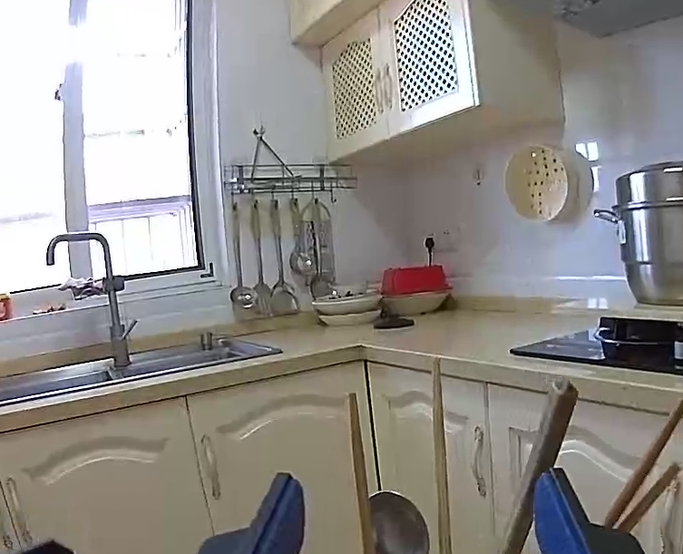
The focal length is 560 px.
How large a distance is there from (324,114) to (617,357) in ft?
4.637

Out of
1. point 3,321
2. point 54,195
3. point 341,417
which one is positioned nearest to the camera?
point 341,417

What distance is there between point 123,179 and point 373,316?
3.074ft

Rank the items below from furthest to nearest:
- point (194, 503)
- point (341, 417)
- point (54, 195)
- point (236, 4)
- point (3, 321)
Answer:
point (236, 4)
point (54, 195)
point (3, 321)
point (341, 417)
point (194, 503)

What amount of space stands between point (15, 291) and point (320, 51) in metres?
1.305

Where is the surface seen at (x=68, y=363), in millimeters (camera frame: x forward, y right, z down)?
(1484, -802, 225)

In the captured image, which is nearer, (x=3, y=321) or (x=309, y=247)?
(x=3, y=321)

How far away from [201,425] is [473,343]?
0.603 m

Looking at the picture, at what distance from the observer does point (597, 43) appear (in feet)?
4.202

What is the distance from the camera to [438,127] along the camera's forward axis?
1498 mm

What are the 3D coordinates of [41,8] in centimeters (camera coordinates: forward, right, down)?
(157.8, -105.9, -94.5)

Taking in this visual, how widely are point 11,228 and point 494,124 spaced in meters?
1.479

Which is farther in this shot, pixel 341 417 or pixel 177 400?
pixel 341 417

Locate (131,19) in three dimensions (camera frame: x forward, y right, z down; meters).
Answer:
(1.734, -0.759, -0.914)

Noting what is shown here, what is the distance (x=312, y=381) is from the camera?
1.254 m

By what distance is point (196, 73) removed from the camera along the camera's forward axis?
1.798 meters

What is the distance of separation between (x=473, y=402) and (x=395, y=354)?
24.9 cm

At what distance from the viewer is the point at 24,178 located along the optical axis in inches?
61.81

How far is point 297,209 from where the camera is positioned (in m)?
1.877

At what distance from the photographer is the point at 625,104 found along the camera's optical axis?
124.0 cm

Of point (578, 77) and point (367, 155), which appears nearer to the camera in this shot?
point (578, 77)

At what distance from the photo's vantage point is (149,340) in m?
1.603

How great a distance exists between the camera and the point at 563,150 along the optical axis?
1.428 m
